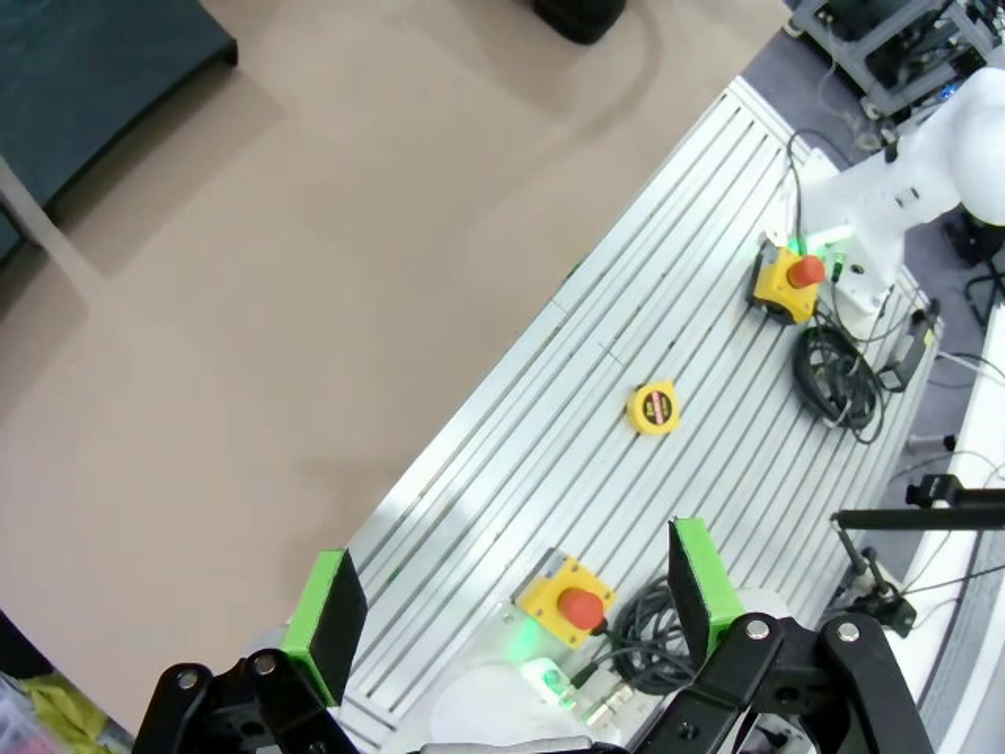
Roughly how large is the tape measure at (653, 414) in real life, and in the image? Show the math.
Actual size ≈ 5.7 cm
Edges: (653, 384), (653, 434)
Size in pixels = 434 - 384 = 50 px
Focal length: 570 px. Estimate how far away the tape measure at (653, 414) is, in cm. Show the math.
Distance from the camera = focal length · actual size / size in pixels = 570 · 5.7 / 50 = 65.0 cm
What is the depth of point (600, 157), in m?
0.524
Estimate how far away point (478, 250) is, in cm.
47.9
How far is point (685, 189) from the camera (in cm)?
71.1
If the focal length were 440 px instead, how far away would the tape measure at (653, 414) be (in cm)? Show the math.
Distance from the camera = focal length · actual size / size in pixels = 440 · 5.7 / 50 = 50.2 cm
